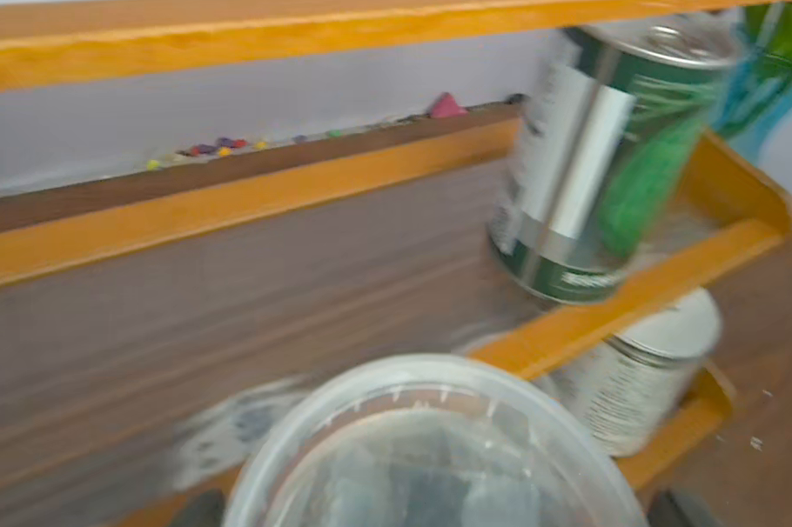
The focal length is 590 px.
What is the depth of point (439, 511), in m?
0.088
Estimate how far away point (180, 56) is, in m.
0.121
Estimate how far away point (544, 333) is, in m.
0.260
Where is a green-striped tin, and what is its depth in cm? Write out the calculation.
Pixel: (617, 114)
Edge pixels: (524, 107), (677, 180)
Apparent size = √((677 − 524)² + (180 − 107)²) = 170 px
Real size ≈ 6.8 cm
Depth = focal length × real size / apparent size = 590 × 6.8 / 170 = 23.6 cm
